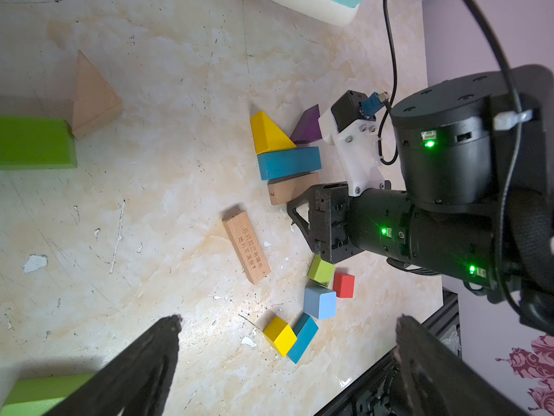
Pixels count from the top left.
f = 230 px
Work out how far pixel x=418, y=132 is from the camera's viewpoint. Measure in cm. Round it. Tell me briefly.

From the lens, pixel x=418, y=132 is about 13 centimeters away.

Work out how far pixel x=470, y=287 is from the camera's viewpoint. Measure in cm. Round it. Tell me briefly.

From the lens, pixel x=470, y=287 is about 15 centimeters away.

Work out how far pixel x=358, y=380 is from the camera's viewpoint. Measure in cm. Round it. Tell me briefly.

From the lens, pixel x=358, y=380 is about 38 centimeters away.

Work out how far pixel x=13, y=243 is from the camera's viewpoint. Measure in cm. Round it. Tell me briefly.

From the lens, pixel x=13, y=243 is about 17 centimeters away.

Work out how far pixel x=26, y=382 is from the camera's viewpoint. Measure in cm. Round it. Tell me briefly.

From the lens, pixel x=26, y=382 is about 17 centimeters away.

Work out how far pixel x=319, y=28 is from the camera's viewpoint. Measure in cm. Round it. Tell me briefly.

From the lens, pixel x=319, y=28 is about 34 centimeters away.

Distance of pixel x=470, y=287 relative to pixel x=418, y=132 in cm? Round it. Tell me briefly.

Taking depth into account, pixel x=418, y=132 and pixel x=470, y=287 are 10 centimeters apart.

